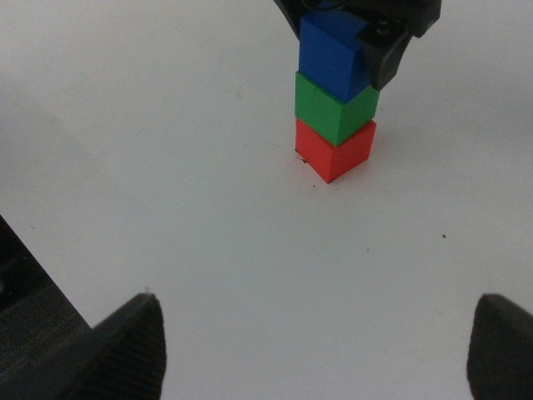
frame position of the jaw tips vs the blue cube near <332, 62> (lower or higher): lower
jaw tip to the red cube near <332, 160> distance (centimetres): 32.4
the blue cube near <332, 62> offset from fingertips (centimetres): right: 2.2 / up: 3.8 / forward: 26.2
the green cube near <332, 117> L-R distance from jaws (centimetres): right: 2.5
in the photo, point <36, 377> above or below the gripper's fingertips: below
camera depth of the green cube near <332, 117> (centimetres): 39.1
